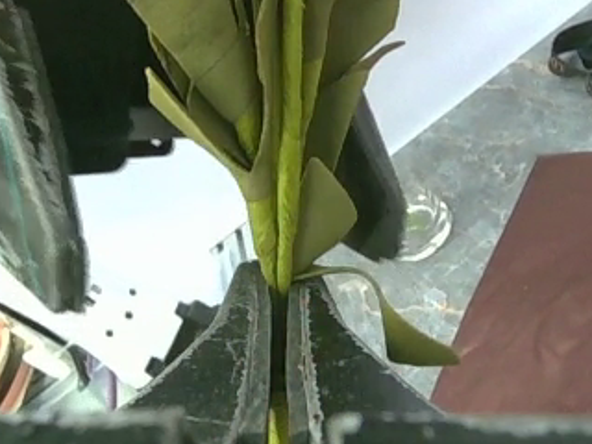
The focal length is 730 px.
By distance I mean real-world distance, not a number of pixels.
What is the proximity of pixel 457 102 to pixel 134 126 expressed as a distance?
2.027 feet

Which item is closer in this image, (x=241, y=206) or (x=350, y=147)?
(x=350, y=147)

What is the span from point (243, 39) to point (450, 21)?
70.8cm

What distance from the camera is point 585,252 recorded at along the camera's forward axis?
53.6 centimetres

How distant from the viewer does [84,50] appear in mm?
178

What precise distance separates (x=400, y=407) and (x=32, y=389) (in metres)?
0.950

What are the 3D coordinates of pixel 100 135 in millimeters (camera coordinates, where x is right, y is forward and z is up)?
(-51, 187, 23)

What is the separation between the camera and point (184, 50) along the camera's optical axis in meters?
0.119

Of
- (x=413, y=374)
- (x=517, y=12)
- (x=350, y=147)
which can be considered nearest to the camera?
(x=350, y=147)

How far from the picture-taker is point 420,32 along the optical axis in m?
0.779

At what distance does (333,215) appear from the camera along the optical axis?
13.1 cm

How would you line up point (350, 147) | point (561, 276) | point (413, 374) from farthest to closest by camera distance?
point (413, 374), point (561, 276), point (350, 147)

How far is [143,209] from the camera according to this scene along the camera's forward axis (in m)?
0.856

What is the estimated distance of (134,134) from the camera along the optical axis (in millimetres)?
195

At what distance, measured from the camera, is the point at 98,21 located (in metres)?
0.178

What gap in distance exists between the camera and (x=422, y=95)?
803 millimetres

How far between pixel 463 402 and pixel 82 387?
1.719 feet

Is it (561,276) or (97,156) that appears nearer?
(97,156)

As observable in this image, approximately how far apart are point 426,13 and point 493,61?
8.9cm

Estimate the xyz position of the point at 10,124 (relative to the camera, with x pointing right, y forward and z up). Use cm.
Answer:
(-4.7, 11.8, 1.6)

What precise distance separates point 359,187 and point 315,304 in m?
0.041

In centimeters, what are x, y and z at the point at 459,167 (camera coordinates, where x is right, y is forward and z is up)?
(15.8, 69.7, 5.3)

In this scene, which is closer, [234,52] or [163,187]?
[234,52]
